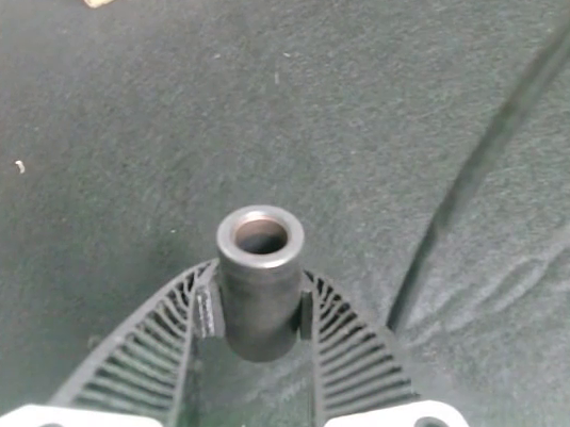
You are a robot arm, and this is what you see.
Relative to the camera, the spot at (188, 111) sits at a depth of 0.203 metres.
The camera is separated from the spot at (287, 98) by 0.197 metres.
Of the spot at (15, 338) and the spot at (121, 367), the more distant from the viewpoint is the spot at (15, 338).
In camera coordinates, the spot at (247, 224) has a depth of 0.114 metres.
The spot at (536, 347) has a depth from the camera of 0.157 metres.
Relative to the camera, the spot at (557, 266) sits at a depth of 0.163 metres.
